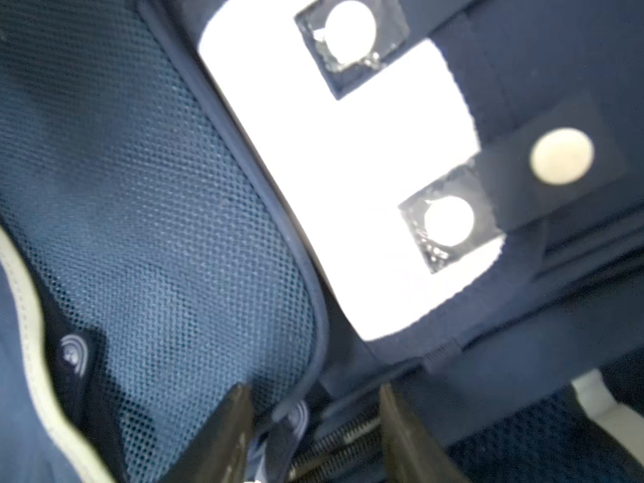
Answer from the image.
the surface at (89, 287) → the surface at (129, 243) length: 2.5 cm
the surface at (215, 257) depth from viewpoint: 8.9 cm
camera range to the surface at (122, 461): 9.6 cm
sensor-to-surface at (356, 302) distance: 9.0 cm
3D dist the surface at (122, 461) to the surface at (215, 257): 7.8 cm
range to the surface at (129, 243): 9.6 cm
